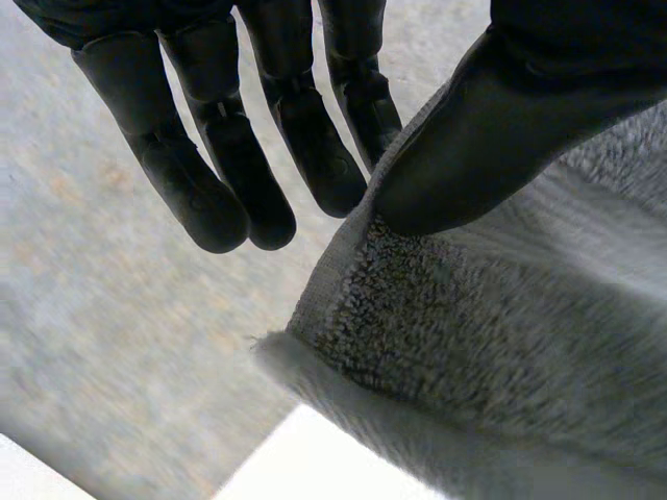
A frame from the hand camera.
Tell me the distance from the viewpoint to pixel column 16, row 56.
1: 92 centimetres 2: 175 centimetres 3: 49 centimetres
3

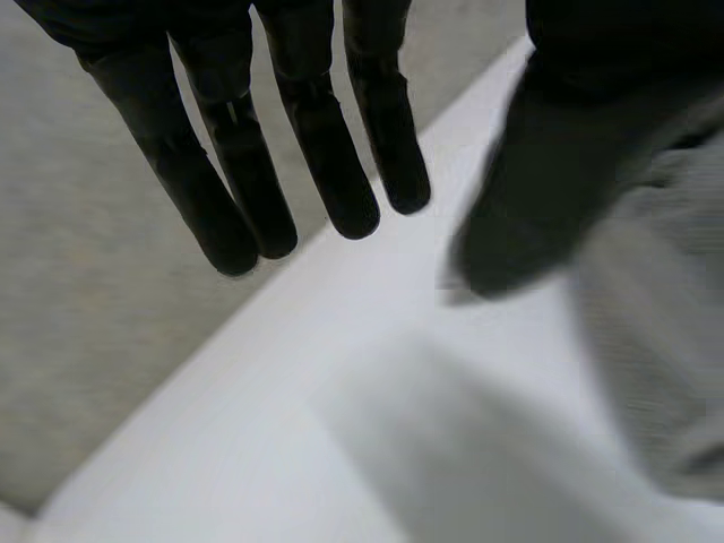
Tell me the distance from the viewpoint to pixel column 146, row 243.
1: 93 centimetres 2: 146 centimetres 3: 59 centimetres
3

